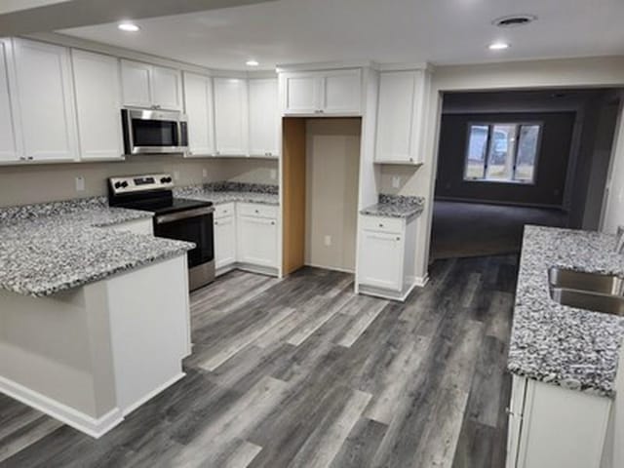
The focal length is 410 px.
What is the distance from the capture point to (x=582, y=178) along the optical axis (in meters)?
6.97

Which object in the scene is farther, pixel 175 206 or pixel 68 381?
pixel 175 206

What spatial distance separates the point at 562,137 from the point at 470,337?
29.5 ft

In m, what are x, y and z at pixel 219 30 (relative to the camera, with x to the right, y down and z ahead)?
(-0.68, -1.51, 3.08)

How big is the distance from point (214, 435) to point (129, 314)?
0.85 meters

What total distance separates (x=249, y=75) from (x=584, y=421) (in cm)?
474

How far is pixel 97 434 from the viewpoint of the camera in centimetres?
232

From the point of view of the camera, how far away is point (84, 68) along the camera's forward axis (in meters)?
3.55

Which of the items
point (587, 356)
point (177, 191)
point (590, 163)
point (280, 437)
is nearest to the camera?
point (587, 356)

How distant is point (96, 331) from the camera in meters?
2.22

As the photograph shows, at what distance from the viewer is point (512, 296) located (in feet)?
15.1

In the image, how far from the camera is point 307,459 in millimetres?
2205

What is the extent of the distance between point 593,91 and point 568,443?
7.20 metres

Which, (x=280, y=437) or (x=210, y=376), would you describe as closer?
(x=280, y=437)

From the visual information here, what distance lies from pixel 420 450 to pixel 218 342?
1.81 m

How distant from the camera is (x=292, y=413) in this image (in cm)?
258

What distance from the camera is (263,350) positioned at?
10.9 ft

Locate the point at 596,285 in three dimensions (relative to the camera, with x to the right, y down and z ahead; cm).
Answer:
(177, 32, 257)

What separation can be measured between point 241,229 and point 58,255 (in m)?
2.80

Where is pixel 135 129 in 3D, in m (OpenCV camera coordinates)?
(-1.71, -1.01, 4.00)

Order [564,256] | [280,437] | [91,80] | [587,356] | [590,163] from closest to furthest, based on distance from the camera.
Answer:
[587,356] → [280,437] → [564,256] → [91,80] → [590,163]

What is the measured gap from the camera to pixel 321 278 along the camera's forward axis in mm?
5098
